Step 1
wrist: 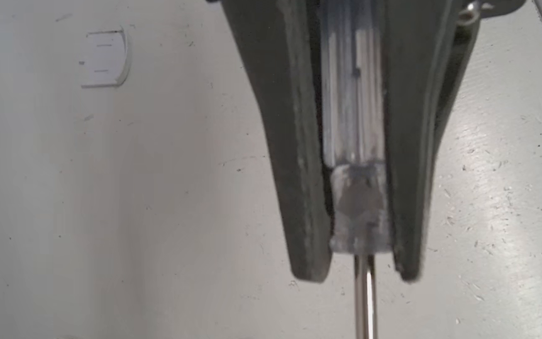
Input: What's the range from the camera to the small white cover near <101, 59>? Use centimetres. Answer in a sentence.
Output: In camera coordinates, the small white cover near <101, 59> has a depth of 38.9 centimeters.
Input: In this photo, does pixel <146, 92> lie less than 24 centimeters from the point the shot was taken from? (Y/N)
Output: N
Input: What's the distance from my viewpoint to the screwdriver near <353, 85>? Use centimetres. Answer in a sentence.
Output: The z-distance from the camera to the screwdriver near <353, 85> is 8.3 centimeters.
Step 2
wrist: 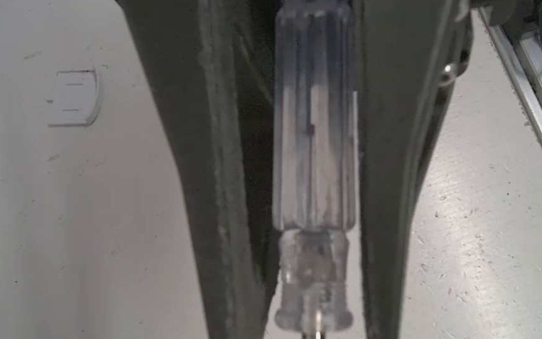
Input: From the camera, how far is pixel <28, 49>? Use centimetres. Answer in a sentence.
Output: From the lens, pixel <28, 49> is about 40.2 centimeters away.
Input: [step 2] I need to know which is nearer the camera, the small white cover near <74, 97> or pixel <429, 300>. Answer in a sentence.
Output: Between the small white cover near <74, 97> and pixel <429, 300>, the one that comes first in depth is pixel <429, 300>.
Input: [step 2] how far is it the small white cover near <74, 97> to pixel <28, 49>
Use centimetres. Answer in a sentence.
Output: From the small white cover near <74, 97> to pixel <28, 49> it is 6.8 centimeters.
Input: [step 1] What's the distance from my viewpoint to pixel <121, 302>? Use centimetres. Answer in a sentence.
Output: Pixel <121, 302> appears at a camera distance of 33.2 centimeters.
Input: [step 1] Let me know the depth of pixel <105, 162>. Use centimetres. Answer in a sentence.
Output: Pixel <105, 162> lies at roughly 36.4 centimeters from the camera.
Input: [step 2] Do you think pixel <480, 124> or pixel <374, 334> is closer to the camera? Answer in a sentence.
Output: Between pixel <480, 124> and pixel <374, 334>, the lens is nearest to pixel <374, 334>.
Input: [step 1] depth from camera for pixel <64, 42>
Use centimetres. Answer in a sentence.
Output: Seen from the camera, pixel <64, 42> lies at a depth of 40.1 centimeters.
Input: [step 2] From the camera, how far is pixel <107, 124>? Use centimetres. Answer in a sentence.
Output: Looking through the camera, pixel <107, 124> is about 36.9 centimeters away.
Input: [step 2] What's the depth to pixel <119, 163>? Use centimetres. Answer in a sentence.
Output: Seen from the camera, pixel <119, 163> lies at a depth of 35.6 centimeters.
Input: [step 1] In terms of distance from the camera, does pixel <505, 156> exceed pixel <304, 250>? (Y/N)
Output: Y
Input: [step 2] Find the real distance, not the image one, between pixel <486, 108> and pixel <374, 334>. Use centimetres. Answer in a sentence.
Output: The 3D distance between pixel <486, 108> and pixel <374, 334> comes to 31.9 centimeters.
